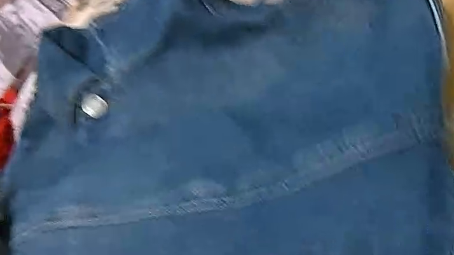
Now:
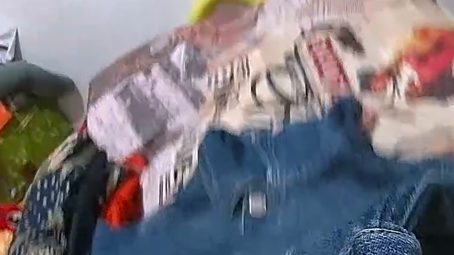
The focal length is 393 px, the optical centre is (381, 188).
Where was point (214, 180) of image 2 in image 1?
[49, 91]
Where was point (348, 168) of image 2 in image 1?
[186, 32]
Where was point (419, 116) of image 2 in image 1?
out of view
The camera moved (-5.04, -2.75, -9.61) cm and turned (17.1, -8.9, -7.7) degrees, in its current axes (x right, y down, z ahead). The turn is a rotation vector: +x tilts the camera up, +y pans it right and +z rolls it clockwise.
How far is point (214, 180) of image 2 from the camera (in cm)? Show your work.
In image 1: (49, 91)
Lens distortion: too large to triangulate
Depth ≈ 38.2 cm
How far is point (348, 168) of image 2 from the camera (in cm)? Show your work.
In image 1: (186, 32)
Lens distortion: too large to triangulate
Depth ≈ 36.0 cm
